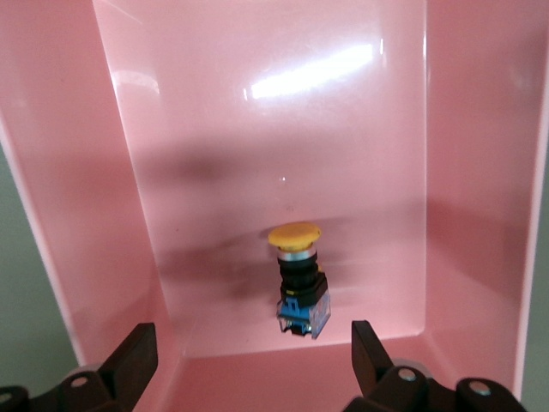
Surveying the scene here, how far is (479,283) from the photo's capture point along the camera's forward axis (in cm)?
20.2

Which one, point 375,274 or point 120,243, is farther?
point 375,274

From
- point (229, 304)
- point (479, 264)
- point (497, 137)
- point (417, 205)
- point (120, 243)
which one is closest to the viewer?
point (497, 137)

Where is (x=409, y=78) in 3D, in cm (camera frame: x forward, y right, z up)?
(23.1, 9.3, 9.0)

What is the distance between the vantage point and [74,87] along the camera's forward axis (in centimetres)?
19.5

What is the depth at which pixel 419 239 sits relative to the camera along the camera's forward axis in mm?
265

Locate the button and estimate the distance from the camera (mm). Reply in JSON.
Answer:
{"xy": [298, 275], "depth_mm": 240}

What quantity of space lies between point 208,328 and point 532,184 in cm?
25.5

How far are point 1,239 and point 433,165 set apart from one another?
0.343m

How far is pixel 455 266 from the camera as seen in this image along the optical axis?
0.226 meters

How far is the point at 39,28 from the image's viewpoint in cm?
17.4

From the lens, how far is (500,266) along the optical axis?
7.16 inches

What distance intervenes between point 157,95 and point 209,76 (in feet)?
0.131

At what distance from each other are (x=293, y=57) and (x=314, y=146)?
6.3 centimetres

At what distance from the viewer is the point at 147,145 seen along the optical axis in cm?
24.5

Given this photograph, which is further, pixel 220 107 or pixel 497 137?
pixel 220 107

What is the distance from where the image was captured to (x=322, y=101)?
0.775 feet

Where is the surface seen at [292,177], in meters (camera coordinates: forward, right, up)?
(0.252, 0.012, 0.023)
